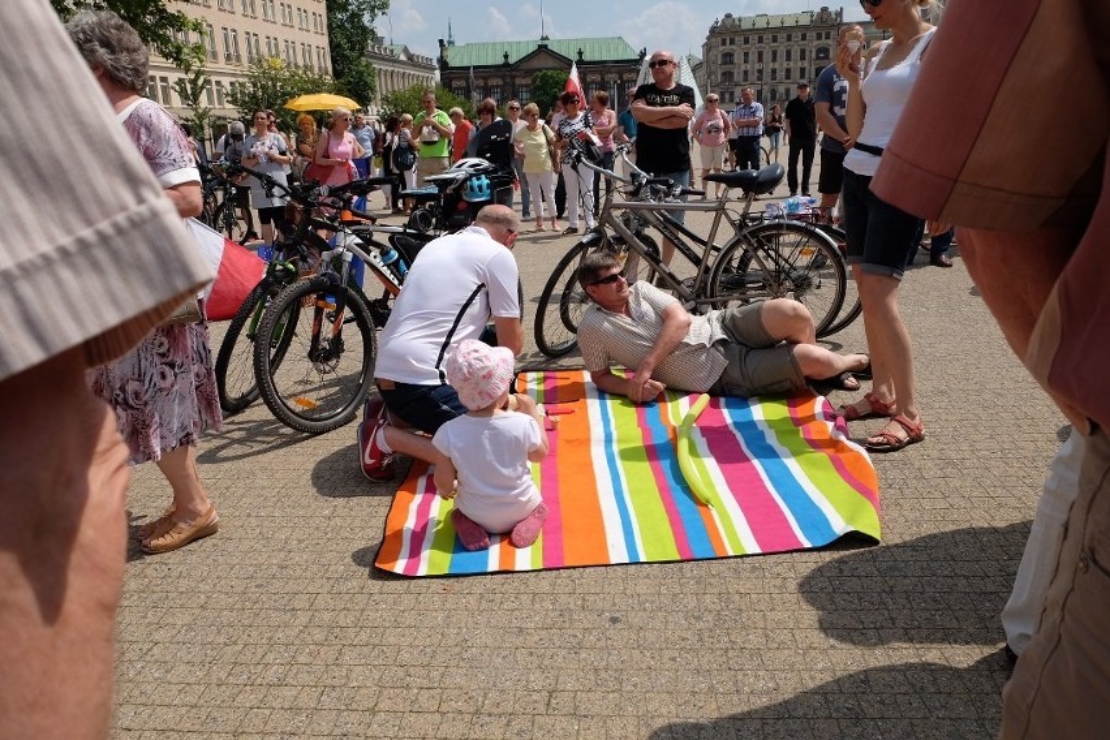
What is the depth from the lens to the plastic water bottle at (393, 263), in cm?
546.9
